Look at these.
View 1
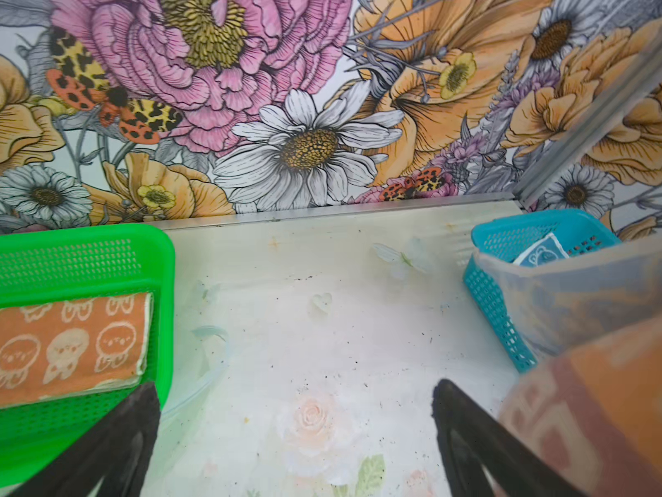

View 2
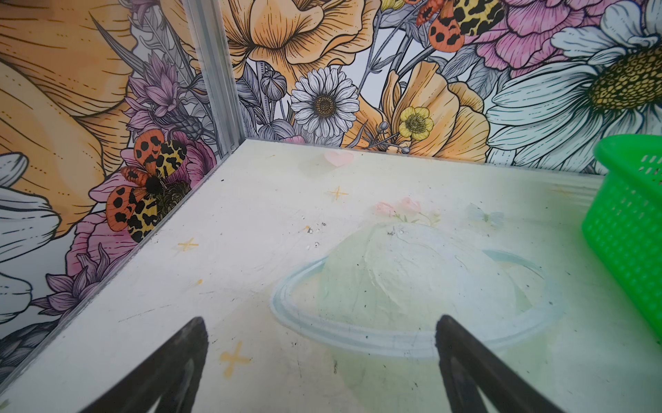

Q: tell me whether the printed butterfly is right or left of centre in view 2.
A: left
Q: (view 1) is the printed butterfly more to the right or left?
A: left
